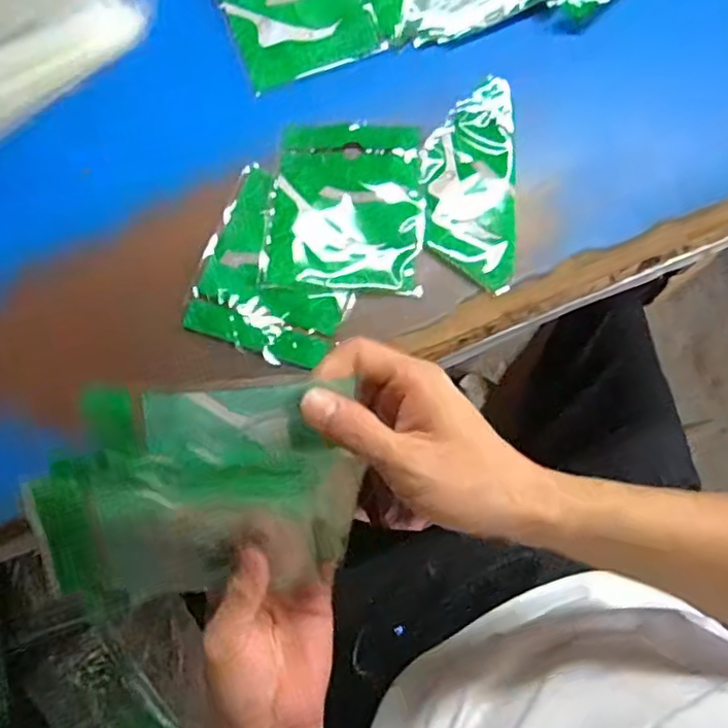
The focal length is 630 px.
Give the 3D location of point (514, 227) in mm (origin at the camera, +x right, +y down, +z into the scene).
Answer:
(103, -94, 429)

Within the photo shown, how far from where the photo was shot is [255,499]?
326 millimetres

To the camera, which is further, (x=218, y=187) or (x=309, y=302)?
(x=218, y=187)

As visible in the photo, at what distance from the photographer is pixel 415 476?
0.303m

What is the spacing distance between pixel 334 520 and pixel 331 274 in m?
0.165

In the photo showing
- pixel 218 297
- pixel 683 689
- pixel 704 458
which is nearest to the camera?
pixel 683 689

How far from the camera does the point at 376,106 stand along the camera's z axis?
1.546ft

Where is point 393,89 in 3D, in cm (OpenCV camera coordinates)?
(2.3, -20.8, 47.5)

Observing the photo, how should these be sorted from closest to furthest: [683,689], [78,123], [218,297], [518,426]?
[683,689] < [218,297] < [78,123] < [518,426]

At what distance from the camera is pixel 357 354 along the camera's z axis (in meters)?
0.332

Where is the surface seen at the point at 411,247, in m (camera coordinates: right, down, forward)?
(0.033, -0.080, 0.431)

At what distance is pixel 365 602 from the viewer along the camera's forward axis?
1.736ft

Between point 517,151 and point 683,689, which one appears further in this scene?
point 517,151

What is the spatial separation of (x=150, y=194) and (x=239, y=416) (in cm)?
26.0

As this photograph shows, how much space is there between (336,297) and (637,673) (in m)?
0.301

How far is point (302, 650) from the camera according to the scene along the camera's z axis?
0.366 m

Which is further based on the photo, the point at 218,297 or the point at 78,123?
the point at 78,123

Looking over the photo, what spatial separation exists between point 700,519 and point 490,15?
0.391 m

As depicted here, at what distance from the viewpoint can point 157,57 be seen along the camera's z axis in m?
0.487

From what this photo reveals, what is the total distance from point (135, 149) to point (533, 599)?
0.456m

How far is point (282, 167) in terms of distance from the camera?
453 mm

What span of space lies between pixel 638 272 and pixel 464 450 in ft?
0.749

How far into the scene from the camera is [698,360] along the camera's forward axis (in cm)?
116.0
